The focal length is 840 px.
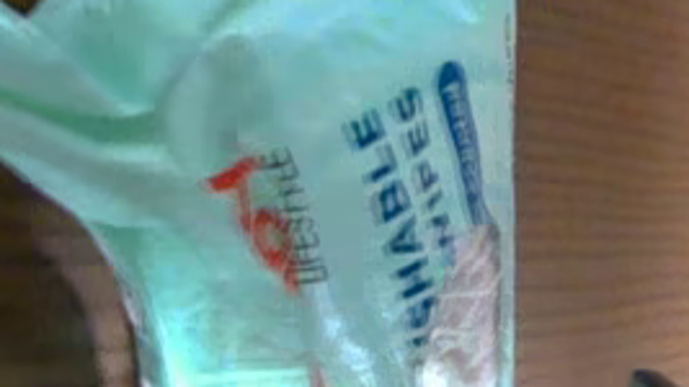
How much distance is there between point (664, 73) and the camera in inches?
6.85

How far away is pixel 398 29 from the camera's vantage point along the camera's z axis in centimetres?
7.9

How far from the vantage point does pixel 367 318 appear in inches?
3.17

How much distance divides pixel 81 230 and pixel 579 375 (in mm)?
123

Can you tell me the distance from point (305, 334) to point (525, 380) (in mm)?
100

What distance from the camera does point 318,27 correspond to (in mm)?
74

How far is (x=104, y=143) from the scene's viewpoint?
7.3 centimetres

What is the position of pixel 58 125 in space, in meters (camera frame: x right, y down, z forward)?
(-0.025, -0.006, 0.073)

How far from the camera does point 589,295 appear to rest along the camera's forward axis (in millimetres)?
177

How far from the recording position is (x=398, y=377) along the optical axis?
0.085 m

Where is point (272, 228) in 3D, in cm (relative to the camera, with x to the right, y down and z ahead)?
(-0.6, 0.3, 7.5)

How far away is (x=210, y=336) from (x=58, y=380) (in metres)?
0.028

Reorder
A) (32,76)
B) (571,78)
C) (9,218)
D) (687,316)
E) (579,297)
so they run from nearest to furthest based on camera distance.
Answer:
(32,76), (9,218), (571,78), (579,297), (687,316)

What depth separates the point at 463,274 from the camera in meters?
0.088

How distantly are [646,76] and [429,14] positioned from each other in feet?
0.337

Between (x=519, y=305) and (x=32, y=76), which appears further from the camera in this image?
(x=519, y=305)

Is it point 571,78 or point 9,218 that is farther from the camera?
point 571,78

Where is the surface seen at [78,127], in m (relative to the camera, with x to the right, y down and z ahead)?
(-0.023, -0.006, 0.073)

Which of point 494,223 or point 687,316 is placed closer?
point 494,223

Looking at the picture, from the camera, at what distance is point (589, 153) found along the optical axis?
0.163 metres

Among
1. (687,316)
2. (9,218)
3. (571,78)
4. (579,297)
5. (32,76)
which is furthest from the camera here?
(687,316)
